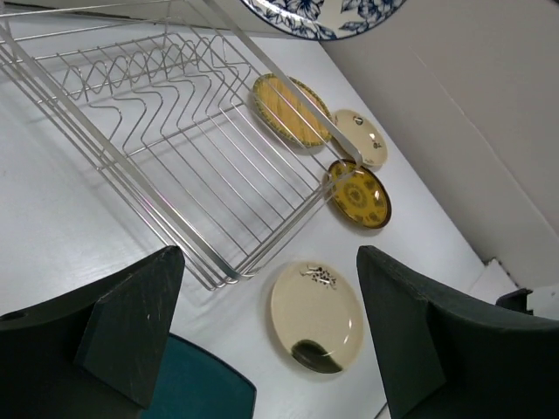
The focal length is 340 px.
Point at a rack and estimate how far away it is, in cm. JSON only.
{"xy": [152, 104], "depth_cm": 51.0}
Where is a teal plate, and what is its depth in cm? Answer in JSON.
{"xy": [196, 386], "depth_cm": 34.2}
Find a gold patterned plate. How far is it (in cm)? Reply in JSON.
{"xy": [360, 195], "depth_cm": 65.5}
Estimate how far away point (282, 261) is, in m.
0.49
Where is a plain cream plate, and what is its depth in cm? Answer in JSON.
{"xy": [317, 313], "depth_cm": 46.8}
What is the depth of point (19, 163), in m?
0.37
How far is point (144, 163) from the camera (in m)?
0.45
